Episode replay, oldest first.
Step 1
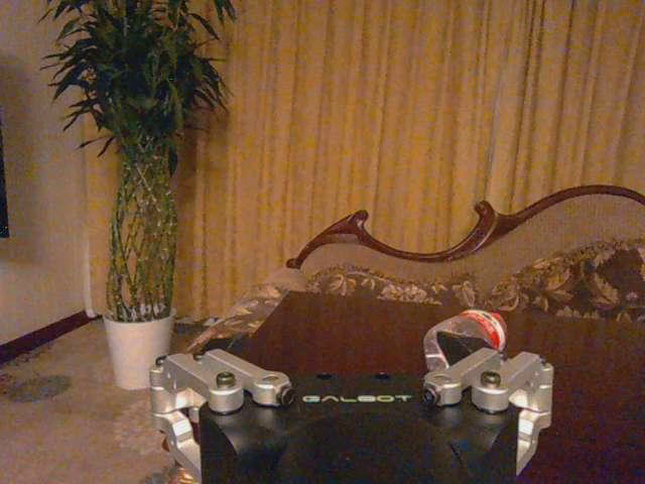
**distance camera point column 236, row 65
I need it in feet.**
about 7.7 ft

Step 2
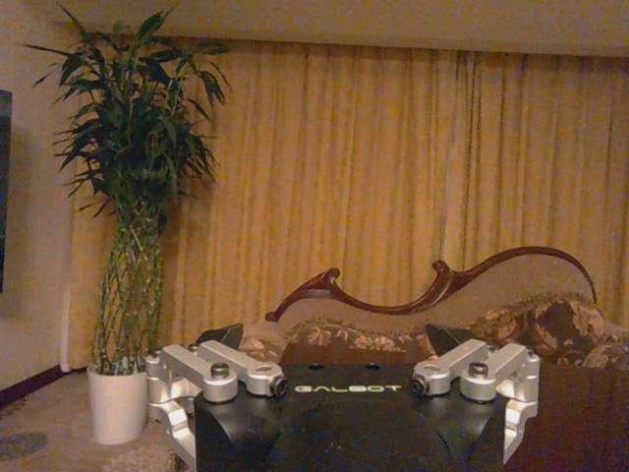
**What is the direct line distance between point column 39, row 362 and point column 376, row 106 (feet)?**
about 8.9 ft

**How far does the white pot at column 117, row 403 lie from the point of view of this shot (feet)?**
about 6.1 ft

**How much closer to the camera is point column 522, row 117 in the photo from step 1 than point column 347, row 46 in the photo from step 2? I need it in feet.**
1.2 ft

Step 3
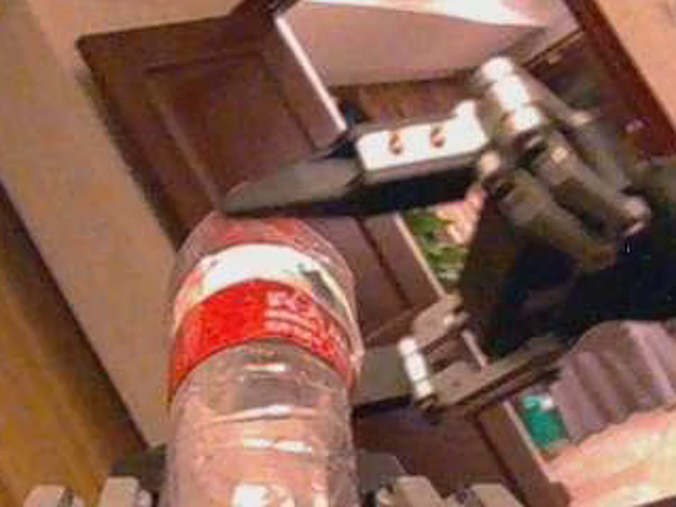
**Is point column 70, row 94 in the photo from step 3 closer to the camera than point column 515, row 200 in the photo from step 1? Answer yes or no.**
yes

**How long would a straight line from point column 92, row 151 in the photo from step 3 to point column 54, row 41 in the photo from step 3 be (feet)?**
about 0.9 ft

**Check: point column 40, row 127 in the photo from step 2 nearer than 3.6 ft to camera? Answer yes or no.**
no

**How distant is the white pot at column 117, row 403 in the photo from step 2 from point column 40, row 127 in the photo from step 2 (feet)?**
about 5.5 ft

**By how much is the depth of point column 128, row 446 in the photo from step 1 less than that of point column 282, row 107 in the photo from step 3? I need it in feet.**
2.4 ft

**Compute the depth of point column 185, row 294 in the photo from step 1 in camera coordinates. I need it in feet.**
about 8.5 ft

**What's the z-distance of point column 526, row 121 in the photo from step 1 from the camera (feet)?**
about 7.3 ft

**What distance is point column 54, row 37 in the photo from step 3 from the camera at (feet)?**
about 6.5 ft

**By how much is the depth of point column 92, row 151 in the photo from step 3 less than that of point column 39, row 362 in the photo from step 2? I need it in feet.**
1.5 ft

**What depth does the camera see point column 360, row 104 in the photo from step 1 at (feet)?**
about 7.6 ft

